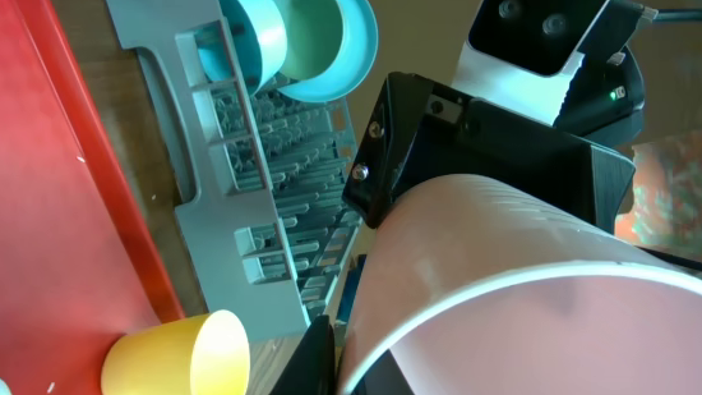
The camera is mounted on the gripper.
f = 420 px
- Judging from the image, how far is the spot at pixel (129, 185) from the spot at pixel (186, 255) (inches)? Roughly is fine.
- around 4 in
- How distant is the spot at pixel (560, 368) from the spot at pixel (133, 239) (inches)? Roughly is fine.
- around 13 in
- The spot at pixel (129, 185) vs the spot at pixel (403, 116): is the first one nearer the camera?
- no
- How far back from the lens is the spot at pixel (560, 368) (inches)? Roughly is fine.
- around 5 in
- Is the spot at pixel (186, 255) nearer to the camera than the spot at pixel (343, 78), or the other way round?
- the spot at pixel (186, 255)
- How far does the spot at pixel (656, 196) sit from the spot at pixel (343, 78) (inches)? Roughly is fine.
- around 98 in
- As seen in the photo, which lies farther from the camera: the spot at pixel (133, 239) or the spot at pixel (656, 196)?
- the spot at pixel (656, 196)
